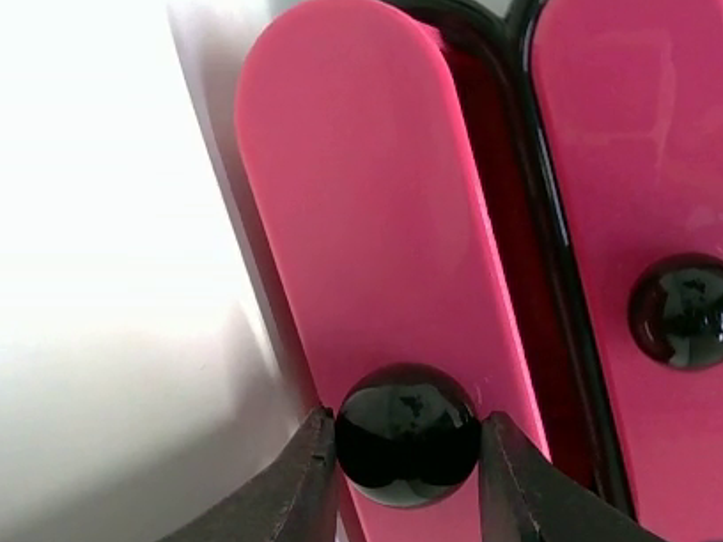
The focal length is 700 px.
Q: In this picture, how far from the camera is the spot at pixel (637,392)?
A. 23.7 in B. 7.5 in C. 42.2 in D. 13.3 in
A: B.
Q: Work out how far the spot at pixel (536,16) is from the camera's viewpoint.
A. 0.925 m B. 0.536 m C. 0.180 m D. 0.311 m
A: C.
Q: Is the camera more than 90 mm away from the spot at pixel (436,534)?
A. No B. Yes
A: B.
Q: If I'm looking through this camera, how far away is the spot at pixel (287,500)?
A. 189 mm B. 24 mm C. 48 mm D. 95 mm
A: D.
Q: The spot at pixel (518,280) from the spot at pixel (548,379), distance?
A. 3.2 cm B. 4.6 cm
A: A.
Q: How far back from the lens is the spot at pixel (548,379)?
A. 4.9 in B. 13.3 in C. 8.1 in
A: C.
